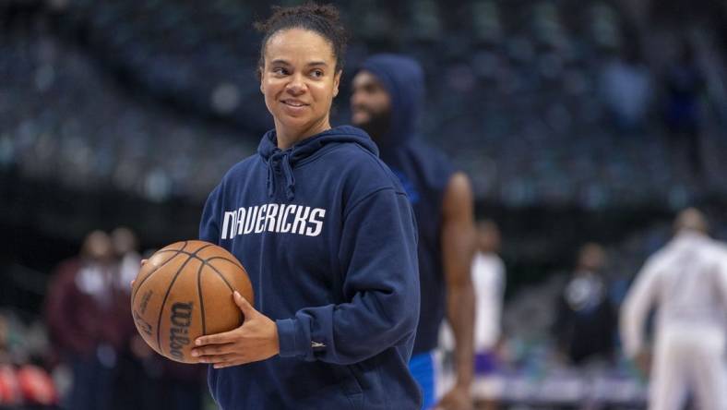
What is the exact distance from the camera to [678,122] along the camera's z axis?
3453 centimetres

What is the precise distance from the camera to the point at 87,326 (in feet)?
60.0

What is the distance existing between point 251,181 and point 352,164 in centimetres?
47

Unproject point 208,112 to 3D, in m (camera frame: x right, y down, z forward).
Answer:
(-2.16, -1.29, 31.92)

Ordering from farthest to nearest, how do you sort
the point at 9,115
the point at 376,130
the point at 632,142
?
the point at 632,142 > the point at 9,115 > the point at 376,130

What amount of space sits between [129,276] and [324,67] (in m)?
13.7

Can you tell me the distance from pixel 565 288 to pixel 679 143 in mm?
9497

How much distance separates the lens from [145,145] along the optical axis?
27.2 meters

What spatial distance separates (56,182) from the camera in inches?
961

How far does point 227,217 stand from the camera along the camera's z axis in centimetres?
578

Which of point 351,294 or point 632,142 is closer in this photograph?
point 351,294

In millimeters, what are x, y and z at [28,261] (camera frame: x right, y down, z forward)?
(-3707, 627, 25437)

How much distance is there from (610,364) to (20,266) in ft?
22.6

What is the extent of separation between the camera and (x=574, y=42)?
3641 cm

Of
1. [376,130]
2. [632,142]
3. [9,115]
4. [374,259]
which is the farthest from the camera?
[632,142]

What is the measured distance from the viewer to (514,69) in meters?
35.1

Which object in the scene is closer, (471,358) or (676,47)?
(471,358)

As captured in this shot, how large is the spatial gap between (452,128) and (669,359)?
1458cm

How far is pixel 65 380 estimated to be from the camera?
20891 mm

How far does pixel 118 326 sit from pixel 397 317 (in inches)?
530

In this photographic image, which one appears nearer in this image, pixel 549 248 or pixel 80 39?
pixel 549 248

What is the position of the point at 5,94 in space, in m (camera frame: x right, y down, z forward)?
(-4.38, -1.35, 28.16)

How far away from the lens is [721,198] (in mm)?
28656
